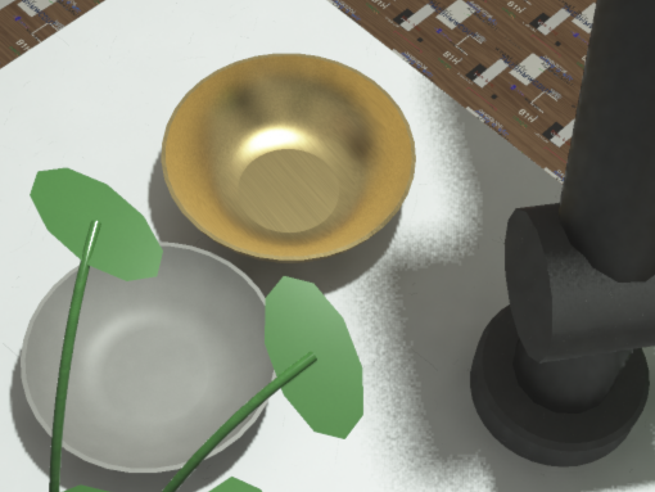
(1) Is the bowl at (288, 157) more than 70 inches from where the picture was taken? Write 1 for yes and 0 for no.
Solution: 0
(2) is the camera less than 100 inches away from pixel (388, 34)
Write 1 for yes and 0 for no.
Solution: 1
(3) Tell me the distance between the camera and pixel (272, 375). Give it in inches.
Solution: Approx. 31.1 inches.
